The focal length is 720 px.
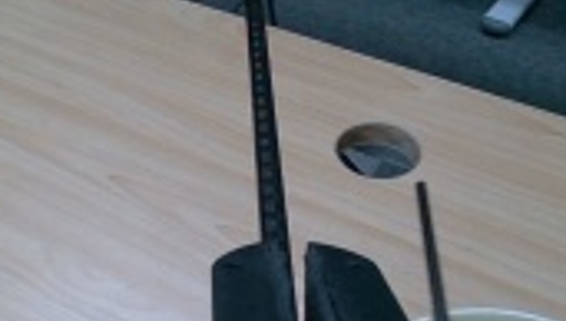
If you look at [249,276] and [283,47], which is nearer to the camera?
[249,276]

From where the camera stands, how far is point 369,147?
0.454 meters

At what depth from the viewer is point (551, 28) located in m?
1.710

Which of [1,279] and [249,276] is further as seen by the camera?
[1,279]

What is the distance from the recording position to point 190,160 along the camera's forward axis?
0.424 metres

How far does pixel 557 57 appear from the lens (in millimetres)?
1632

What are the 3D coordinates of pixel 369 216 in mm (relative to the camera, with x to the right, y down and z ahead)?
(46, 31, 395)

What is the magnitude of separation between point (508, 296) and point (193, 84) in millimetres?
240

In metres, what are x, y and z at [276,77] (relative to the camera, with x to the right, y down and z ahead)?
(-0.005, -0.053, 0.485)

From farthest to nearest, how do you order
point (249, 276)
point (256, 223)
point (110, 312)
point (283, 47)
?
1. point (283, 47)
2. point (256, 223)
3. point (110, 312)
4. point (249, 276)

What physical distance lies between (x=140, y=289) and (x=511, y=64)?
4.592 ft

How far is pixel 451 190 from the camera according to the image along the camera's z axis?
411 mm

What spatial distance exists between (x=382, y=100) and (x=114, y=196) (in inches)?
7.10

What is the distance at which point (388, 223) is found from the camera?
391 millimetres

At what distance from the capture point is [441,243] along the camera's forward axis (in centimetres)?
38.2

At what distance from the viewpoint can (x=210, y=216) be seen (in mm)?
392

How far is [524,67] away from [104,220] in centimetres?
137.2

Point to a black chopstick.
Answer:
(263, 104)
